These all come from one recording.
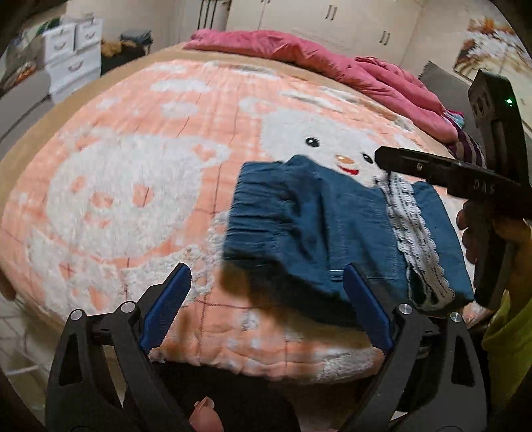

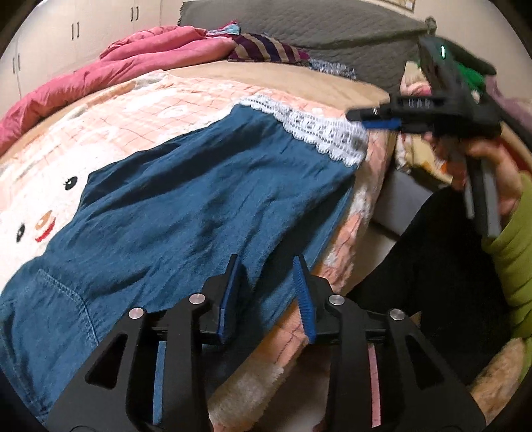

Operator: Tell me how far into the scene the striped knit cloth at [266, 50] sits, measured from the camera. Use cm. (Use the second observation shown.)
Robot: 82.0 cm
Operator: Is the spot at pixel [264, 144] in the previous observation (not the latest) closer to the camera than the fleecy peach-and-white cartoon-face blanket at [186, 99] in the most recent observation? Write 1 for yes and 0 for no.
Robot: 1
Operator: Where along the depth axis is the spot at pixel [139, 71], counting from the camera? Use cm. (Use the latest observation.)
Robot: 59.8 cm
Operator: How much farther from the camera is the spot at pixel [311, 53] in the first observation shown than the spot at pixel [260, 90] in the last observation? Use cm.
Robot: 34.6 cm
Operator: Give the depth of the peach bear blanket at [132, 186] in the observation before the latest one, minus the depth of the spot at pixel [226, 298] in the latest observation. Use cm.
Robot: 9.3 cm
